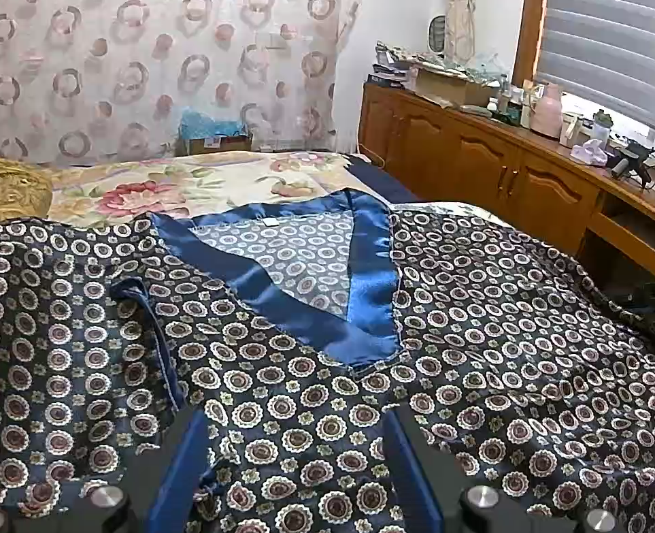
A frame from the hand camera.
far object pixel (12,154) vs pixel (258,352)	pixel (12,154)
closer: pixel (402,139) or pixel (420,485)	pixel (420,485)
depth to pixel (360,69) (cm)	221
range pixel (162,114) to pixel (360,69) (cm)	112
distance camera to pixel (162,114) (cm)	186
